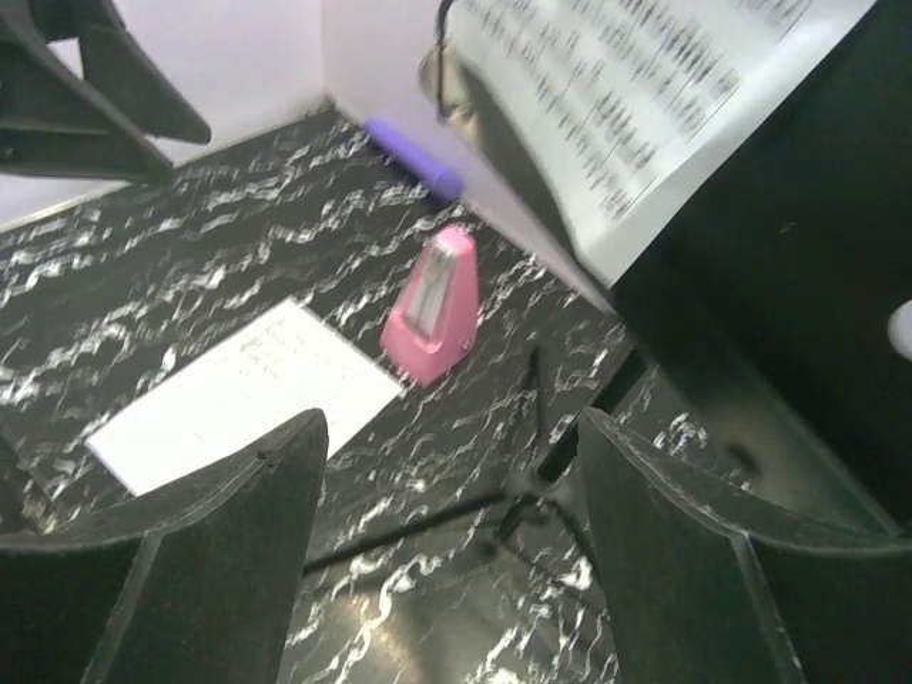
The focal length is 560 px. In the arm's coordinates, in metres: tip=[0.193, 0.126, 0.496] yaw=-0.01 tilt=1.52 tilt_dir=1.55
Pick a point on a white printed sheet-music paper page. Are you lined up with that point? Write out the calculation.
White printed sheet-music paper page: pixel (629, 99)
Where the gripper would land, going straight down: (368, 671)
Gap right in the picture ≈ 0.070 m
Gap up in the picture ≈ 0.145 m
Picture right, in the arm's axes = (cos(yaw), sin(yaw)) = (cos(-0.01), sin(-0.01)) = (1.000, -0.010)
Picture up, in the arm's axes = (-sin(yaw), cos(yaw)) = (0.010, 1.000)
Move = gap right × picture right + gap up × picture up = 0.070 × (1.000, -0.010) + 0.145 × (0.010, 1.000) = (0.071, 0.144) m
Goal = tip + move = (0.193, 0.126) + (0.071, 0.144) = (0.264, 0.270) m
Distance to move = √(0.071² + 0.144²) = 0.161 m
Lined up (within 0.02 m)? 0.161 ≥ 0.02, so no
